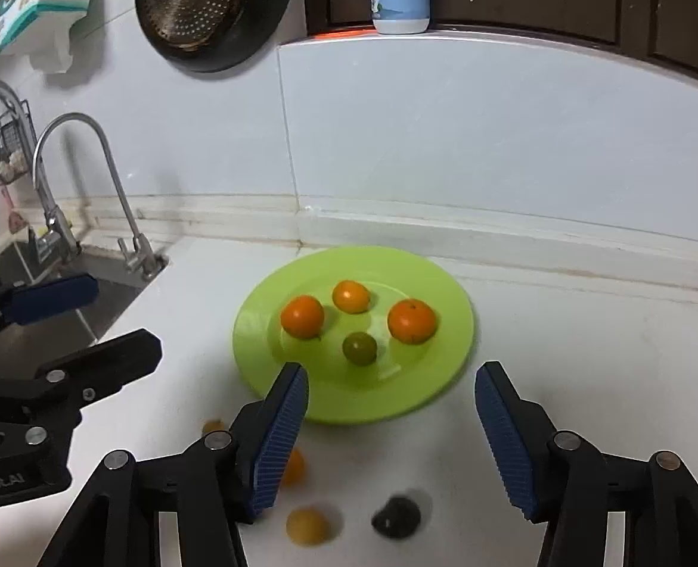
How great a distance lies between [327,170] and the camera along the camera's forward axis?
404 mm

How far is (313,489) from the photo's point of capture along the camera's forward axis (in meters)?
0.225

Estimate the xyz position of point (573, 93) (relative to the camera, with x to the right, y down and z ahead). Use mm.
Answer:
(205, -179, 262)

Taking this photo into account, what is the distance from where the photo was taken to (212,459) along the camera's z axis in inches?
2.83

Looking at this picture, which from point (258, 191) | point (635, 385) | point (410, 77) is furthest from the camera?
point (258, 191)

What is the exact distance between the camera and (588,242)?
0.339m

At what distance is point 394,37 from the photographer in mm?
289

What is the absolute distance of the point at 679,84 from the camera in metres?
0.204

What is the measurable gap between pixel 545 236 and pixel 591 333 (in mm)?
119

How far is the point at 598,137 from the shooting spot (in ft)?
0.914

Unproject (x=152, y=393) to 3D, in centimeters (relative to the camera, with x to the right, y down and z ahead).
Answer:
(-18.5, 10.3, 29.8)

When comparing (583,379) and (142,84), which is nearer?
(583,379)

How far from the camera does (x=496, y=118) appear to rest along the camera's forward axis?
30.7cm

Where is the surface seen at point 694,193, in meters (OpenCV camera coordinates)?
(0.378, -0.097, 0.261)

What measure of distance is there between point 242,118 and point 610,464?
0.447 metres

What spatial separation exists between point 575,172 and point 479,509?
12.69 inches

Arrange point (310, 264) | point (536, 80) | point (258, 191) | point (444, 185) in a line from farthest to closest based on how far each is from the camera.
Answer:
point (258, 191), point (310, 264), point (444, 185), point (536, 80)

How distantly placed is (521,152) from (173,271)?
44.2 centimetres

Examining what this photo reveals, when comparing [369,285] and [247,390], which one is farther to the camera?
[369,285]

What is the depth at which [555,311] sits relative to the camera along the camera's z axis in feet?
1.071

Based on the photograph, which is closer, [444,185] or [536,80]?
[536,80]

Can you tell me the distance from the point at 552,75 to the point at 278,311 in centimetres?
34.8

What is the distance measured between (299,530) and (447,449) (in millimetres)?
119
